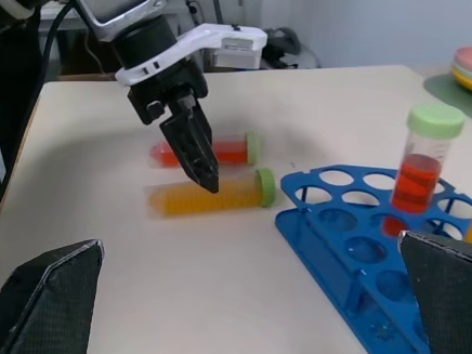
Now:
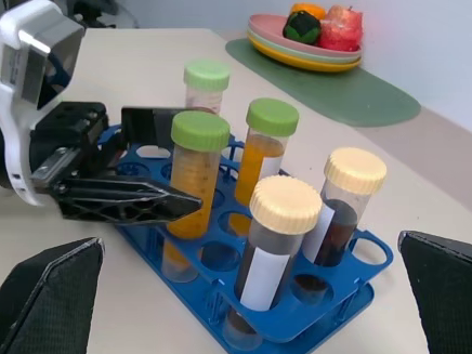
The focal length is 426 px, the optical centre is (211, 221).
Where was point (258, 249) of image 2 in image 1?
out of view
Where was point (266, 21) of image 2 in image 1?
out of view
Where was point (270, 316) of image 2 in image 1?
out of view
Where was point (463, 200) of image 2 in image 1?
out of view
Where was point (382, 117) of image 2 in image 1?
out of view
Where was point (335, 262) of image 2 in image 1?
out of view
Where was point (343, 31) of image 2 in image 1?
out of view
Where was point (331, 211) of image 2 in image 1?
out of view
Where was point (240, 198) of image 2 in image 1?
hidden
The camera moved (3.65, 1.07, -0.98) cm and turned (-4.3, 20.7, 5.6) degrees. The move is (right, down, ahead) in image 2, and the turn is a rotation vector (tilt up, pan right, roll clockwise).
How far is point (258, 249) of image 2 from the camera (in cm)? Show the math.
Same point in image 1: out of view, so can't triangulate
Estimated depth ~ 22.0 cm
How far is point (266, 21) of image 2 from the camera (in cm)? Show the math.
Same point in image 1: out of view, so can't triangulate
Estimated depth ~ 76.0 cm
